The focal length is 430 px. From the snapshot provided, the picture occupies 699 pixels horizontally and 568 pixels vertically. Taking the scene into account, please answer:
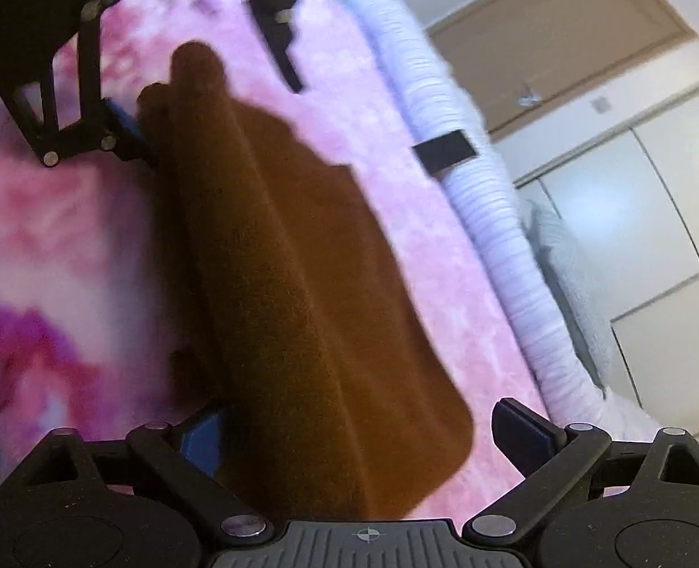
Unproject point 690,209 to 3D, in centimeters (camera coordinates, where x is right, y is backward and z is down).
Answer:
(170.6, -161.1, -40.5)

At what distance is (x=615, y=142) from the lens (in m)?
1.833

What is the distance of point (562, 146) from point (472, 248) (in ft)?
5.136

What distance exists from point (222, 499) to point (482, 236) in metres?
0.806

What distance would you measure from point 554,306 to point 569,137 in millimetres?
1579

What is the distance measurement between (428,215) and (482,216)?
230 mm

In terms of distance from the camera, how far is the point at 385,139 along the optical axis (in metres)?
0.643

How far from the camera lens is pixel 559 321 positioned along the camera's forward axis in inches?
29.66

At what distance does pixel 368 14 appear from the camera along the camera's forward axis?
0.952m

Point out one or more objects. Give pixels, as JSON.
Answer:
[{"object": "brown garment", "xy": [306, 305]}, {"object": "pink bedspread", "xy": [426, 225]}]

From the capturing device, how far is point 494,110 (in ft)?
6.591

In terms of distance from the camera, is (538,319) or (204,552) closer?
(204,552)

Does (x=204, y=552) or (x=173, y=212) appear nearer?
(x=204, y=552)

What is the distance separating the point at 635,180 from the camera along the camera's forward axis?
1.784 metres

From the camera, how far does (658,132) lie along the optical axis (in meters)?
1.700

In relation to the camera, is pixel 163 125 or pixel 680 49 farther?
pixel 680 49

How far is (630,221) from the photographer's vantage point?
5.886 ft

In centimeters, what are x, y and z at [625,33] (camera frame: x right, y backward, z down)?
(145.3, -163.7, -138.2)
